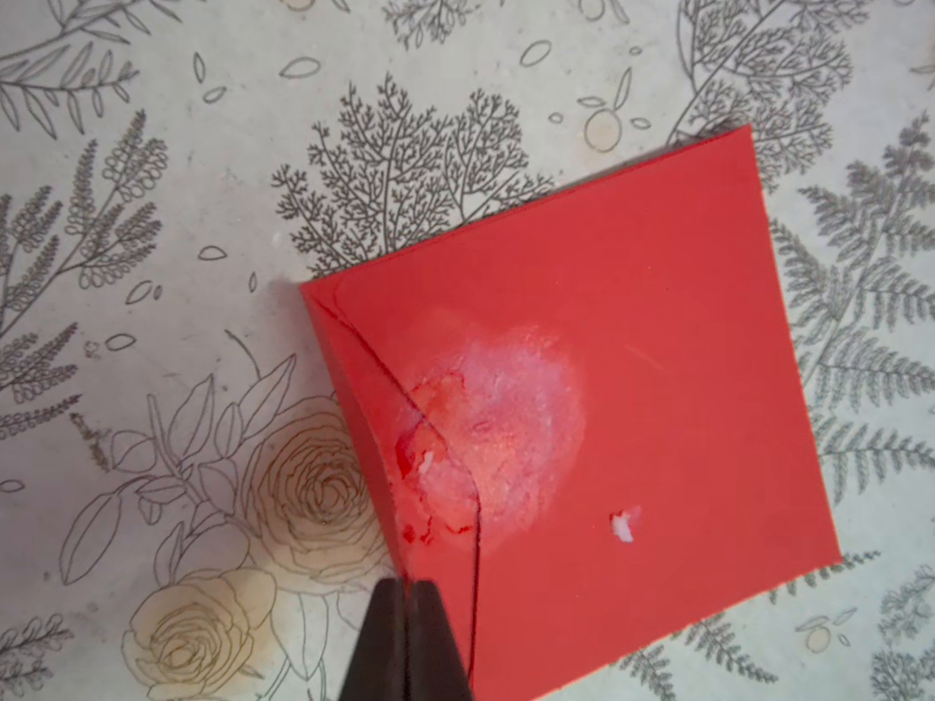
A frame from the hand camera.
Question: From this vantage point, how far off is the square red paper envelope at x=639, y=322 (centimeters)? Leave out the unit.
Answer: 13

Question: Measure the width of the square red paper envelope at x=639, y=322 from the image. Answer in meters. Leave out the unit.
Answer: 0.11

